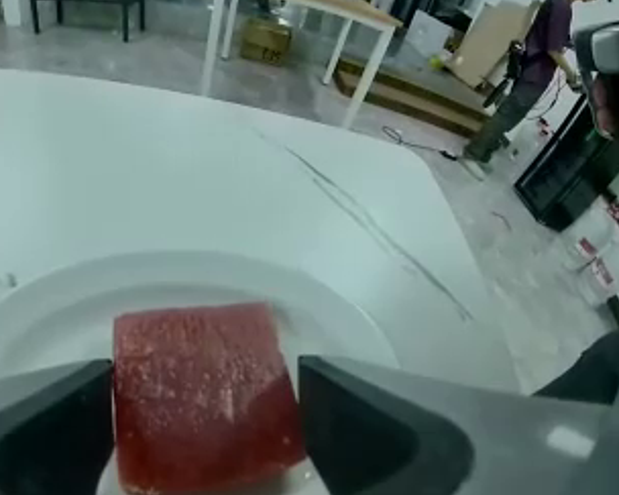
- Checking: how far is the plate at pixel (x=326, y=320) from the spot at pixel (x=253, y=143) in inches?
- 5.9 inches.
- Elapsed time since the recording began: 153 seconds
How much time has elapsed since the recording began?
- 153 seconds
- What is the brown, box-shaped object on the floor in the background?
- A cardboard box
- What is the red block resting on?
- The red block is on a white plate.
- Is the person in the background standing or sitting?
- The person is standing.
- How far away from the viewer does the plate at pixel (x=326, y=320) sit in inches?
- 6.4 inches.
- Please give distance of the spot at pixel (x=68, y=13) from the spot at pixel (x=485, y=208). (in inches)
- 168.9 inches.
